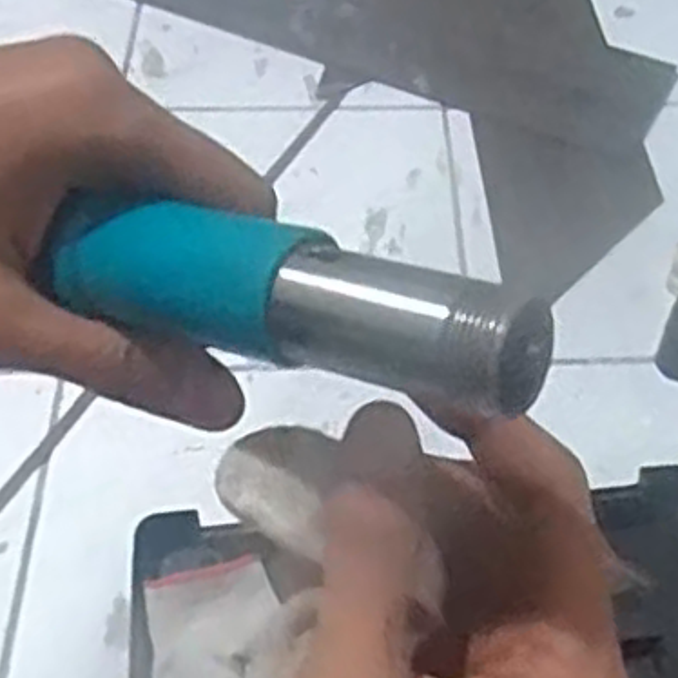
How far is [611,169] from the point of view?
0.91 m

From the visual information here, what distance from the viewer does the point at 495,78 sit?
98.3 centimetres

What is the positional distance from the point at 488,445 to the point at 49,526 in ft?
1.69

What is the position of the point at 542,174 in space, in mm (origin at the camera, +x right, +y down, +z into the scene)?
(177, -142, 907)

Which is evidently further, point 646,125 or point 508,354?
point 646,125

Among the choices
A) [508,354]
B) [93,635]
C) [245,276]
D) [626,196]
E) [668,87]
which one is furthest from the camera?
[668,87]

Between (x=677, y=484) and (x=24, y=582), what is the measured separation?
1.376ft

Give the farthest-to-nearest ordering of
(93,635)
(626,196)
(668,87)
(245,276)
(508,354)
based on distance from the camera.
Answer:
(668,87)
(626,196)
(93,635)
(245,276)
(508,354)

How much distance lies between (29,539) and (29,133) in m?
0.52

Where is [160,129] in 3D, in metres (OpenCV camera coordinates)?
(-0.041, -0.048, 0.244)

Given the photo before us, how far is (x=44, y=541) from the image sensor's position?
27.86 inches

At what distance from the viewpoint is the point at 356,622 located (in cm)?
23.1

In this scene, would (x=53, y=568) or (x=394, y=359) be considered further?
(x=53, y=568)

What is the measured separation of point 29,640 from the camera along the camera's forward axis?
66.8 cm

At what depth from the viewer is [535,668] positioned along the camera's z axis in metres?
0.24

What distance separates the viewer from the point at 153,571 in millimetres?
662

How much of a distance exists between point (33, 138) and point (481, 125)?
0.75 meters

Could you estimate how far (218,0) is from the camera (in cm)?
107.8

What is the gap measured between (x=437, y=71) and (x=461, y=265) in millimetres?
249

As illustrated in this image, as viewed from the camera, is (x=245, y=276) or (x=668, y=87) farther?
(x=668, y=87)

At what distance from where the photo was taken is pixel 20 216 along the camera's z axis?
24.3 cm

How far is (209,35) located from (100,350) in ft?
2.79

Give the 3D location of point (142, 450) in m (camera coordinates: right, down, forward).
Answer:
(-0.133, 0.075, 0.736)
